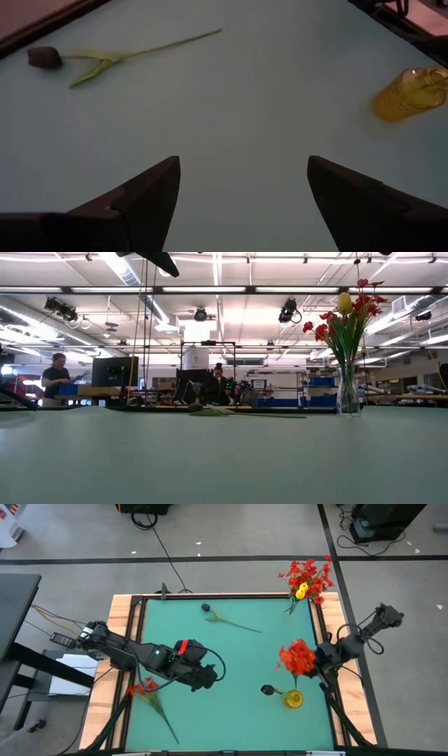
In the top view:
The dark tulip near (45, 57) is the target. How far do I shift sideways and vertically to align? Use meters. Round it. Digits only. Positive means left and down.
Answer:
0.30, -0.04
What direction, left or right, puts the gripper in line with the yellow vase near (411, 95)?
Answer:
right
Project the fingertip-to-yellow vase near (411, 95) vector onto the approach axis: how long is it? Use meters. Round it. Digits only.
Answer:
0.25
Along the viewing direction, how far away is the dark tulip near (45, 57)? Use meters. Round it. Digits only.
Answer:
0.35
